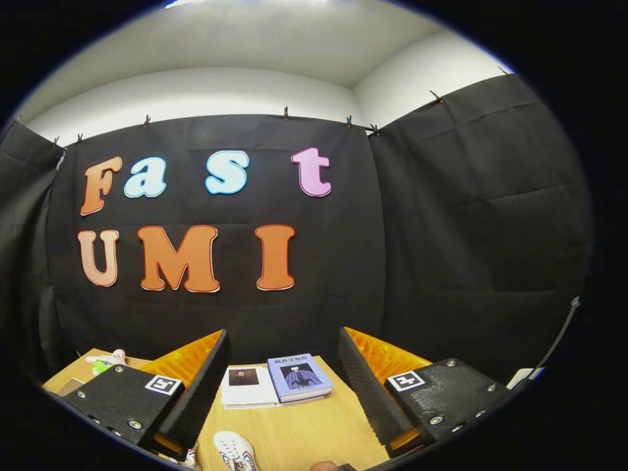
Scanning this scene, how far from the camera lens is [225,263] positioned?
77.7 centimetres

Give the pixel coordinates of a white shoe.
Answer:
(233, 451)

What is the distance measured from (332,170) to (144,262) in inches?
38.01

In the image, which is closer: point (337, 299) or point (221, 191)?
point (221, 191)

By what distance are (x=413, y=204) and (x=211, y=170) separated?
90.5cm

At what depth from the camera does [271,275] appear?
832 millimetres

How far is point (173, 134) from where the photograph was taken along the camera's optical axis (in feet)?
2.499

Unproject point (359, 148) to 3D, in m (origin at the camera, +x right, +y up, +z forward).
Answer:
(0.262, 0.542, 1.075)

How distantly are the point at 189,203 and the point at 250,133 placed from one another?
475mm

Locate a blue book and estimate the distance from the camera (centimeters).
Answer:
(299, 377), 50.9 centimeters

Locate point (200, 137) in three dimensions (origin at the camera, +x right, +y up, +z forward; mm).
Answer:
(-508, 537, 804)

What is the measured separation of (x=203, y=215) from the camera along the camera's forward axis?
77.1 cm

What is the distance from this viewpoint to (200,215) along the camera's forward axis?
2.517ft

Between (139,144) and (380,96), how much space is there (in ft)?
5.316

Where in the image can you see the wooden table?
(311, 432)

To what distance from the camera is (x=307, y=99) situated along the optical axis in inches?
50.83

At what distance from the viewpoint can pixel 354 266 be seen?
0.954m

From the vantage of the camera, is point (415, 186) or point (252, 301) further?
point (415, 186)

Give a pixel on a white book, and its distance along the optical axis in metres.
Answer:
(247, 386), 0.503 metres

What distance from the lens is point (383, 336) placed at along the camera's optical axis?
36.32 inches
